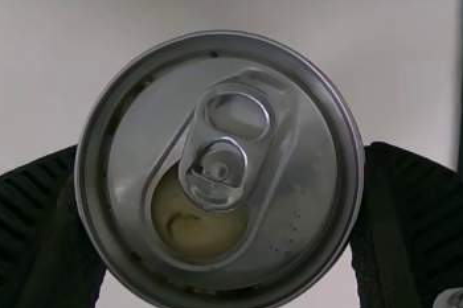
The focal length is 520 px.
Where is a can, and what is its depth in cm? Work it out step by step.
Pixel: (220, 160)
Edges: (76, 175), (361, 175)
Span in the image = 361 - 76 = 285 px
Real span ≈ 5.3 cm
Depth = focal length × real span / span in the image = 520 × 5.3 / 285 = 9.7 cm
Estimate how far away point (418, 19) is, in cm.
29.7
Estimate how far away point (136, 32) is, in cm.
29.8
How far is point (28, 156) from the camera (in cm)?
28.9
